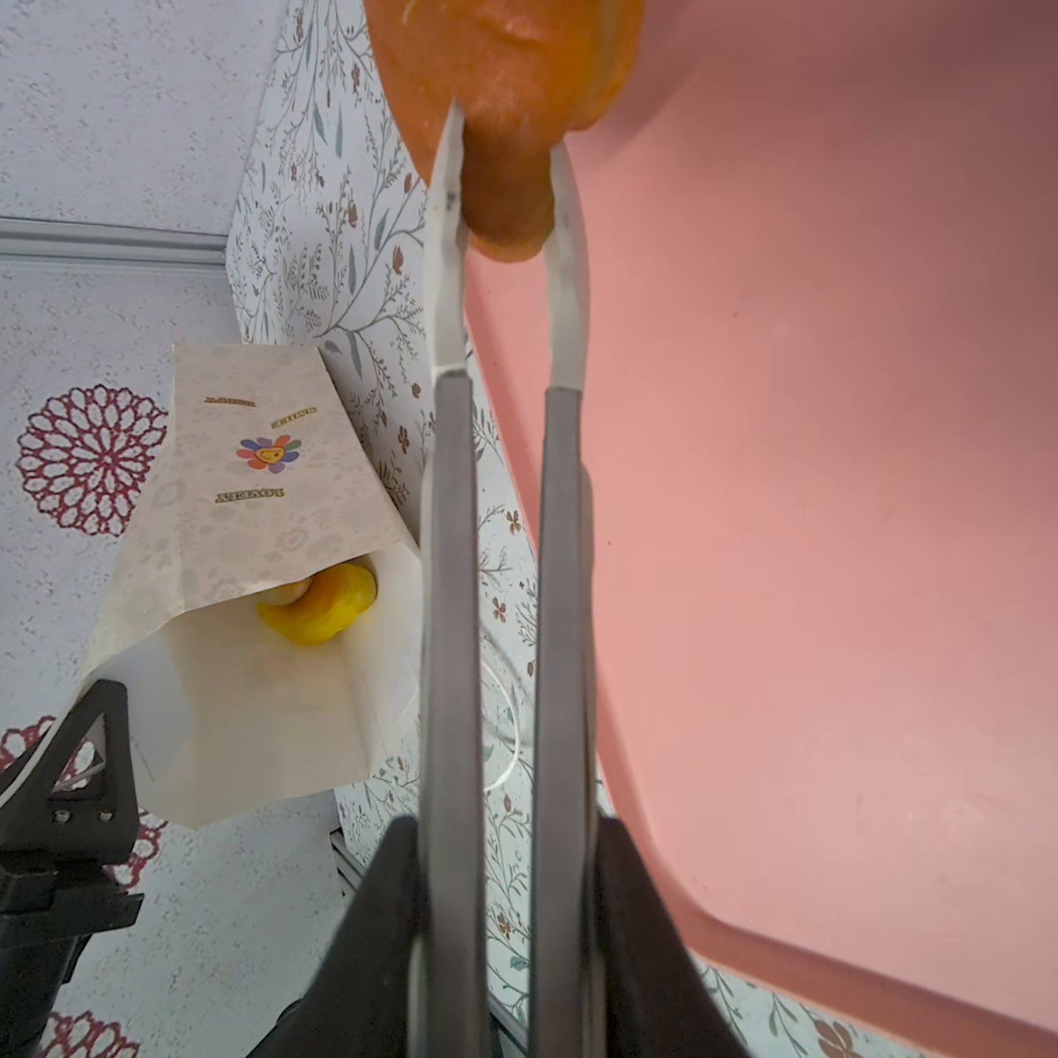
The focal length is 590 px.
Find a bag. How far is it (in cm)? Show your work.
Pixel: (264, 718)
Edge pixels: (247, 809), (259, 346)
Apparent span = sqrt((259 - 247)**2 + (809 - 346)**2) = 463 px
Physical span ~ 31.5 cm
Depth = focal length * physical span / apparent span = 590 * 31.5 / 463 = 40.1 cm
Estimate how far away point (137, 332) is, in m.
0.73
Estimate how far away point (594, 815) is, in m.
0.08
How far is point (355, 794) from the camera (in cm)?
64.4
